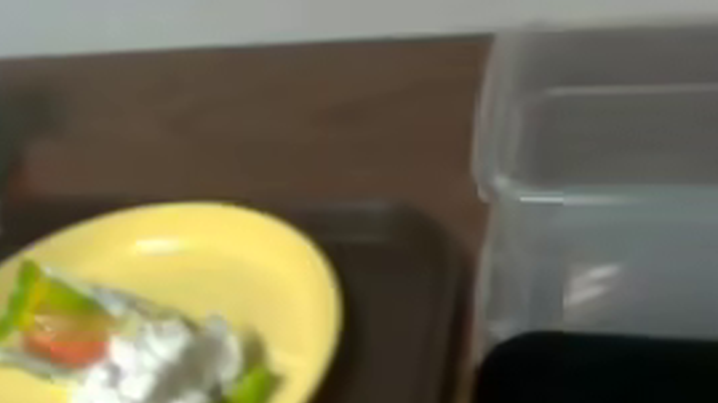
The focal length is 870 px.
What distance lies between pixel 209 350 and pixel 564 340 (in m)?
0.14

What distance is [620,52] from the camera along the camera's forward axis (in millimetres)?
368

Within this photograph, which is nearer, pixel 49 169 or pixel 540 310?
pixel 540 310

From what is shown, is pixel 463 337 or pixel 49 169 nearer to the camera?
pixel 463 337

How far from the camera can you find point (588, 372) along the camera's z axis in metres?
0.31

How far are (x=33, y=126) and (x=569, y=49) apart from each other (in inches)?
14.91

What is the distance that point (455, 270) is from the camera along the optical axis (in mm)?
405

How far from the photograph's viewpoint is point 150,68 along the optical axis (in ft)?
2.10

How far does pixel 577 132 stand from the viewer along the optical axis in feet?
1.27

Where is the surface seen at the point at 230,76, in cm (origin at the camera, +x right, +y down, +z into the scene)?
(-8.9, -8.8, 61.1)

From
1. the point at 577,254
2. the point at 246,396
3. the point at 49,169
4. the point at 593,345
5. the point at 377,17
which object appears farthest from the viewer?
the point at 377,17

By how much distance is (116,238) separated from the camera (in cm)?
43.9

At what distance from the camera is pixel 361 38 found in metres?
0.63

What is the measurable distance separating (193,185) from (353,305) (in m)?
0.15

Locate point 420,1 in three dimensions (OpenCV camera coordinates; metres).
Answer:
(0.043, -0.139, 0.605)

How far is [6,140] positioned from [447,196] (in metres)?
0.28

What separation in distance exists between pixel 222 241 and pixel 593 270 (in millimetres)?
179

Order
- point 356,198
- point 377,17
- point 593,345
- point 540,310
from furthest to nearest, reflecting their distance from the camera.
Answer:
point 377,17
point 356,198
point 540,310
point 593,345

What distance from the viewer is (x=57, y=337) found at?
0.38 metres

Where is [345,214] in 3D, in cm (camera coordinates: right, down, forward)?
(-0.6, 0.7, 44.0)

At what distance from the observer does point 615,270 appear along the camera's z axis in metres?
0.39

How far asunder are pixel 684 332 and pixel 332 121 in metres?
0.27

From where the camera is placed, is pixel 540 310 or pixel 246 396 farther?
pixel 540 310
